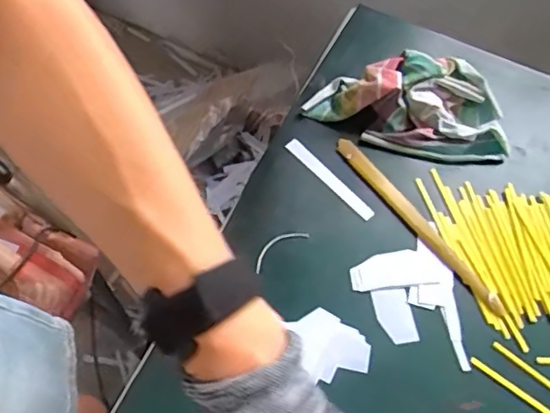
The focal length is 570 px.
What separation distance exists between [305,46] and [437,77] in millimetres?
868

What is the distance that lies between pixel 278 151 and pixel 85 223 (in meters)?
0.320

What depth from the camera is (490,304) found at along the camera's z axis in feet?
1.598

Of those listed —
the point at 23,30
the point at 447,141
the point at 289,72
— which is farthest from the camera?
the point at 289,72

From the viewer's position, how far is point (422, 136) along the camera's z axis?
55.7cm

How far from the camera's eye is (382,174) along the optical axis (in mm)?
553

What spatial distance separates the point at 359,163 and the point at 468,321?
0.577 feet

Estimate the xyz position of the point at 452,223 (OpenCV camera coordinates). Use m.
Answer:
(0.163, 0.015, 0.525)

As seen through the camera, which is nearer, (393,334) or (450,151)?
(393,334)

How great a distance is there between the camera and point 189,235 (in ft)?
0.854

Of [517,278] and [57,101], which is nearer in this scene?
[57,101]

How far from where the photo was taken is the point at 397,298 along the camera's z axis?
490 mm

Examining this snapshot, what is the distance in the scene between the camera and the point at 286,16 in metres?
1.344

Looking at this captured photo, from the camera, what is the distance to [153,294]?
0.259 meters

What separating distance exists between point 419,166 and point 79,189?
1.272 ft

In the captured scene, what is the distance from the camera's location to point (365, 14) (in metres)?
0.638

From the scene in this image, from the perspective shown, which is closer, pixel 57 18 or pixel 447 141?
pixel 57 18

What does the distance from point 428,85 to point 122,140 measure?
385 mm

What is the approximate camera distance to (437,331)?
0.478 meters

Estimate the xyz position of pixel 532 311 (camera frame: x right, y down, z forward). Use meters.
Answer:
(0.220, 0.089, 0.488)

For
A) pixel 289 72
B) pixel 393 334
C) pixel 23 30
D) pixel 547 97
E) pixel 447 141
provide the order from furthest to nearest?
1. pixel 289 72
2. pixel 547 97
3. pixel 447 141
4. pixel 393 334
5. pixel 23 30

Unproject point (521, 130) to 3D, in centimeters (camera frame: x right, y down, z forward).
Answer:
(29.5, -9.0, 68.2)

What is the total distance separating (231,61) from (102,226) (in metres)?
1.306
